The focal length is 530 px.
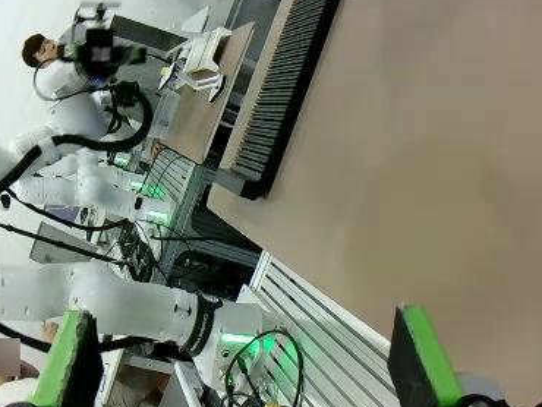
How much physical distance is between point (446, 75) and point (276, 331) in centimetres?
61.7

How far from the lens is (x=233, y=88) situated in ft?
6.628

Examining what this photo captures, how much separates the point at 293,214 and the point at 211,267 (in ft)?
5.827

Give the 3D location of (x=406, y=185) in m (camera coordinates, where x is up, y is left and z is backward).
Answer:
(0.019, -0.149, -0.567)

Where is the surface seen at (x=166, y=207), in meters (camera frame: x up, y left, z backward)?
(-0.018, 0.441, -2.193)

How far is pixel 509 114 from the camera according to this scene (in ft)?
1.482

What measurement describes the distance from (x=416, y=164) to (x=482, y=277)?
173 mm

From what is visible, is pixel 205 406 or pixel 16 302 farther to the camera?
pixel 205 406

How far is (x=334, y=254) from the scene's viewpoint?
65.6cm

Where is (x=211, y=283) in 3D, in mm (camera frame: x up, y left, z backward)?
(-390, 284, -2531)

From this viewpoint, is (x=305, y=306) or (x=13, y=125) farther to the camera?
(x=13, y=125)

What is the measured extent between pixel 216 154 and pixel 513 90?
166.5cm

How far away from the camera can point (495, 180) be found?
447mm

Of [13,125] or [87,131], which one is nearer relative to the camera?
[87,131]

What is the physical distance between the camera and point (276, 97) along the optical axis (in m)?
0.951

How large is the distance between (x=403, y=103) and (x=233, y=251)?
1.581 metres

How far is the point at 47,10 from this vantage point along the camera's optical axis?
4371 mm

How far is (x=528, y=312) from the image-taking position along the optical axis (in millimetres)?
371

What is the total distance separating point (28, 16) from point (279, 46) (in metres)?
4.223

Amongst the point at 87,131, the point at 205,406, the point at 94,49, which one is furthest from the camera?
the point at 205,406

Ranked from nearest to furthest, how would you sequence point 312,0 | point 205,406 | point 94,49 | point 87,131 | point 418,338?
point 418,338 < point 94,49 < point 312,0 < point 87,131 < point 205,406

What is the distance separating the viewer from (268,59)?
44.50 inches

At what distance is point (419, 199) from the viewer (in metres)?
0.541
